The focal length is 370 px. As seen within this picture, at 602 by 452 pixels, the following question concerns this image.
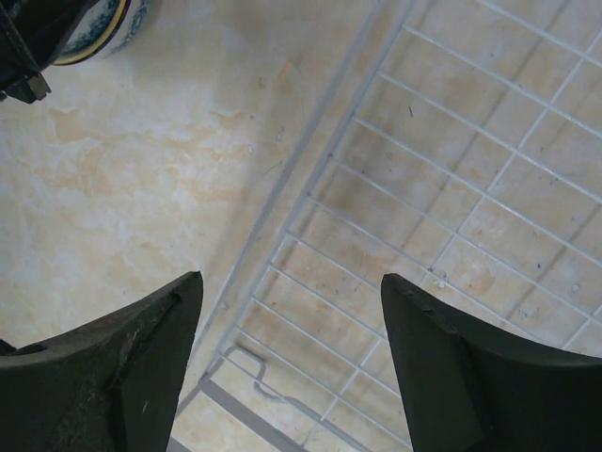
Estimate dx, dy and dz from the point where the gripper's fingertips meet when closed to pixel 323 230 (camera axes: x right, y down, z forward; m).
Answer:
(0.020, -0.019, 0.124)

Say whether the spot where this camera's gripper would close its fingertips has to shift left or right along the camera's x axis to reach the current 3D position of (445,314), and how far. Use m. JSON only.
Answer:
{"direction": "right", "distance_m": 0.043}

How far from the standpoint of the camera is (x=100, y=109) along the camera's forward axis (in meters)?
0.30

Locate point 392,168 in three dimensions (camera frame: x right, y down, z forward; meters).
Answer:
(0.063, -0.042, 0.252)

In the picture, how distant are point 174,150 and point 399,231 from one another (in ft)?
0.60

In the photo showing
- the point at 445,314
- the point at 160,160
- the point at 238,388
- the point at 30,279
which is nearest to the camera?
the point at 445,314

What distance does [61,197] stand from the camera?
1.073ft

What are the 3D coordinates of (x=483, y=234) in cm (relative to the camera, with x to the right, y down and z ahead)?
(12.3, 0.3, 24.6)

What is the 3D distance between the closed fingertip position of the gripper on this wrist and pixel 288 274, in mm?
139

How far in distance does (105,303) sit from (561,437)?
36.0 cm

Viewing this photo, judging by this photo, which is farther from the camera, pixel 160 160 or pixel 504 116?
pixel 160 160

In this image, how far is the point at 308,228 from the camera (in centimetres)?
27.5

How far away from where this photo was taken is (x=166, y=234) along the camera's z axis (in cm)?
30.7

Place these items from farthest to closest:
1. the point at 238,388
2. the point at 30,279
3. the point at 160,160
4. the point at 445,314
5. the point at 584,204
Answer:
the point at 30,279 > the point at 238,388 > the point at 160,160 > the point at 584,204 > the point at 445,314

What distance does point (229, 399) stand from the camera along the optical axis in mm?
324

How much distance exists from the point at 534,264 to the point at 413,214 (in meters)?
0.09

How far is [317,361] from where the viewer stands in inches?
11.61

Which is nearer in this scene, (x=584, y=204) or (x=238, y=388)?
(x=584, y=204)

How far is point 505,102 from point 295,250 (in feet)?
0.56

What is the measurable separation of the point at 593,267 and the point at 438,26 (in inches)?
7.16

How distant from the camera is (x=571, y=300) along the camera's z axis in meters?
0.24

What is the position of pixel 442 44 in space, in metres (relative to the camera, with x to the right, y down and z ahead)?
(0.089, -0.116, 0.230)

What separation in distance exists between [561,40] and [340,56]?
0.430 ft

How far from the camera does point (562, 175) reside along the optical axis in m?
0.23

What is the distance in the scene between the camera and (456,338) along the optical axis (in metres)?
0.08

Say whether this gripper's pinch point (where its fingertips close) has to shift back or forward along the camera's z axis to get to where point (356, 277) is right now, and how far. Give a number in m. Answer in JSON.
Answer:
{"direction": "forward", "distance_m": 0.124}

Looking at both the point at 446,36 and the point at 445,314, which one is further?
the point at 446,36
